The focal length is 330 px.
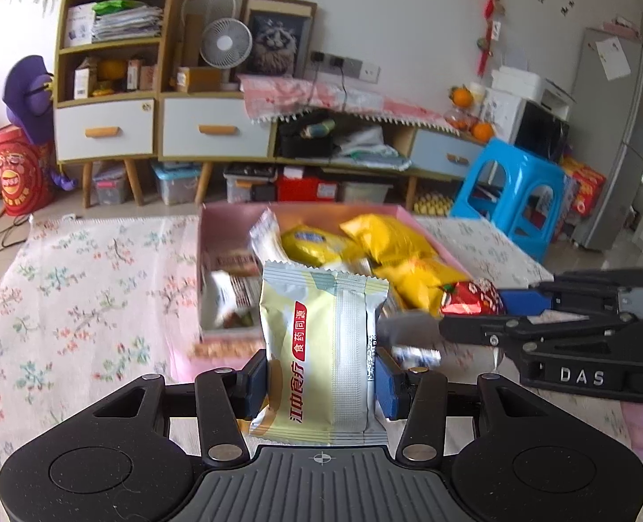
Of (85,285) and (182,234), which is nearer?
(85,285)

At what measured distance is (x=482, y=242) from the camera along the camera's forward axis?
0.526 m

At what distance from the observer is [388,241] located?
328 millimetres

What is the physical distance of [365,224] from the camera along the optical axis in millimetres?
378

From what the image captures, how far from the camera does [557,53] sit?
1354mm

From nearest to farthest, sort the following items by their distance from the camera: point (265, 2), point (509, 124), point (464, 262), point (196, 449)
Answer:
point (196, 449)
point (464, 262)
point (265, 2)
point (509, 124)

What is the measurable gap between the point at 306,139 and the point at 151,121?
20.99 inches

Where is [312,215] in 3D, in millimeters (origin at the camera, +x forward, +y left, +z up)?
(399, 10, 55)

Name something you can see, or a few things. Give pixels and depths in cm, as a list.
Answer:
- silver packet [416, 355]: 24.1 cm
- pink packet [216, 353]: 18.9 cm
- pink box [230, 222]: 36.8 cm
- red packet [471, 298]: 18.2 cm
- blue stool [514, 191]: 102.1 cm
- floral tablecloth [78, 302]: 25.1 cm

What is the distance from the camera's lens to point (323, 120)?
107.4 centimetres

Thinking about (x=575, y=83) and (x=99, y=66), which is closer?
(x=99, y=66)

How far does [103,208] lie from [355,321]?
1.218 meters

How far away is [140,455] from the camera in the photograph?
0.051 metres

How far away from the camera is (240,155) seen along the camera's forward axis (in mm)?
1074

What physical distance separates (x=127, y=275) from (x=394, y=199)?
133.4 cm

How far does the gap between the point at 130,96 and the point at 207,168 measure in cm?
38.5

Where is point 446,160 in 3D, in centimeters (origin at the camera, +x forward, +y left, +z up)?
(130.0, -52.8, 43.1)

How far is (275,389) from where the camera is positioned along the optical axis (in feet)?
0.403
